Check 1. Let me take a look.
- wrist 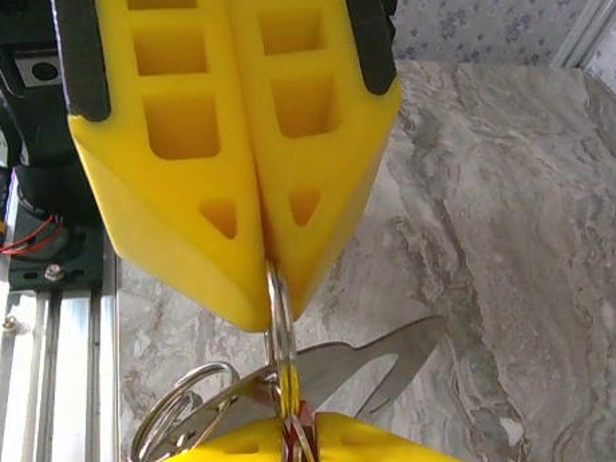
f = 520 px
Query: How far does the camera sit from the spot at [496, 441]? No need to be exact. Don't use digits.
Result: forty centimetres
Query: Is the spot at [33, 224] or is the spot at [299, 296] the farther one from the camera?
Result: the spot at [33, 224]
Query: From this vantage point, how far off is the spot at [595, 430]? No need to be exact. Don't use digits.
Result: forty-two centimetres
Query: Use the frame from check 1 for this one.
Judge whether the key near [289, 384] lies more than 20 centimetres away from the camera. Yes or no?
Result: no
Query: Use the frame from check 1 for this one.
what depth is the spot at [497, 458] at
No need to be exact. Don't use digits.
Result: thirty-nine centimetres
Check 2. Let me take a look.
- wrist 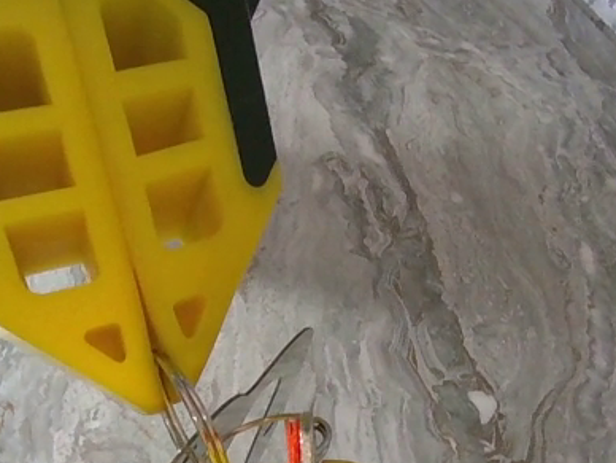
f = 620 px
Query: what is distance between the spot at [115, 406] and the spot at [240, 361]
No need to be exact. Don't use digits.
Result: eight centimetres
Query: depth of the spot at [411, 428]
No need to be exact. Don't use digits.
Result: thirty-six centimetres
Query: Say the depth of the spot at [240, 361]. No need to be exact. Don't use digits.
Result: thirty-six centimetres
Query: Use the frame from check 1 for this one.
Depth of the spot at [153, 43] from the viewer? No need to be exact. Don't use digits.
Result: eight centimetres
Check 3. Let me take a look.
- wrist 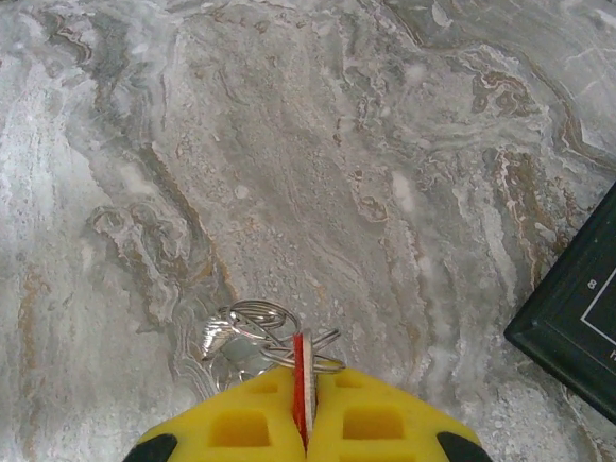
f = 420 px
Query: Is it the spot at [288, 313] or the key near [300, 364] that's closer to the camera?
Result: the key near [300, 364]
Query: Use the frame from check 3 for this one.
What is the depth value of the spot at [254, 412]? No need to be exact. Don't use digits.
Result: seven centimetres
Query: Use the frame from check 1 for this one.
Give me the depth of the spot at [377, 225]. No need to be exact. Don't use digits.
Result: fifty-two centimetres
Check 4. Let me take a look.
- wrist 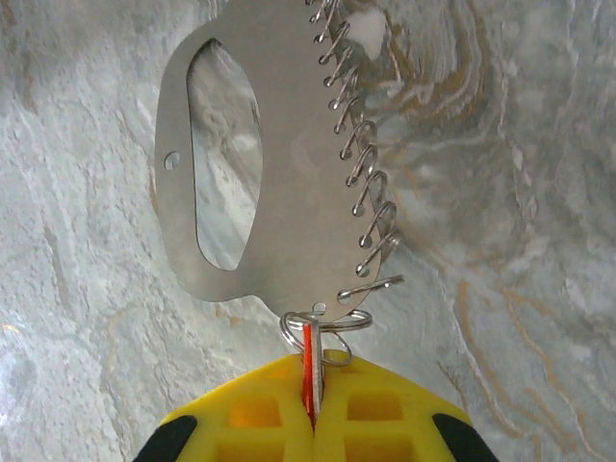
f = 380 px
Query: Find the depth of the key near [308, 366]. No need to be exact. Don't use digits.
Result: eight centimetres
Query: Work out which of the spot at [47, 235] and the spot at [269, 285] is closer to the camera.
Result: the spot at [269, 285]
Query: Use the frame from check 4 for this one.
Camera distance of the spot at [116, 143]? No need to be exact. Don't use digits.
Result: seventeen centimetres
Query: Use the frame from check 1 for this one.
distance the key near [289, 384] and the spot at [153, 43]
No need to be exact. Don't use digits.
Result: six centimetres
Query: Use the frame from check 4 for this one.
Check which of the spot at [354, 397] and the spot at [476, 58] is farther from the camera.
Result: the spot at [476, 58]
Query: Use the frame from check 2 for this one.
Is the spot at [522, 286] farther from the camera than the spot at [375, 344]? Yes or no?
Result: yes
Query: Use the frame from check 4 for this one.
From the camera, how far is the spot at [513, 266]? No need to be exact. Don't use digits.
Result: thirteen centimetres
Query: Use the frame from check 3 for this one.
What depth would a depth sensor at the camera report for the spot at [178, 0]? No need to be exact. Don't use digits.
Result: thirty-eight centimetres
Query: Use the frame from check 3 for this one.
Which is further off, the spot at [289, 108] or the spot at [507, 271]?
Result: the spot at [289, 108]
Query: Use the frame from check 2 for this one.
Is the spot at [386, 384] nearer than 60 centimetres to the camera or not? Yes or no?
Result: yes
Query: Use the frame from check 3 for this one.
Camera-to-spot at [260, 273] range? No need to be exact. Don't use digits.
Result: twenty-seven centimetres
